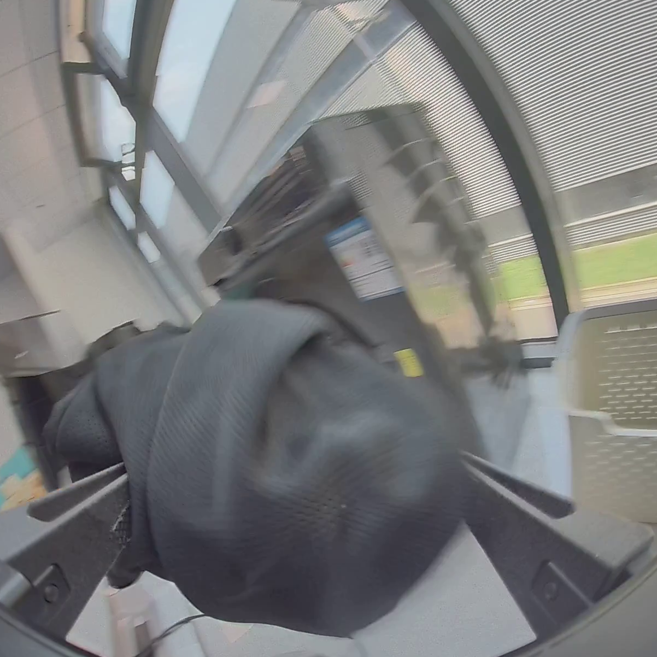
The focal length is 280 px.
From the image, estimate how long the sticker seen at 369,270 really is.
~0.107 m.
please estimate depth for the sticker seen at 369,270
~0.363 m.
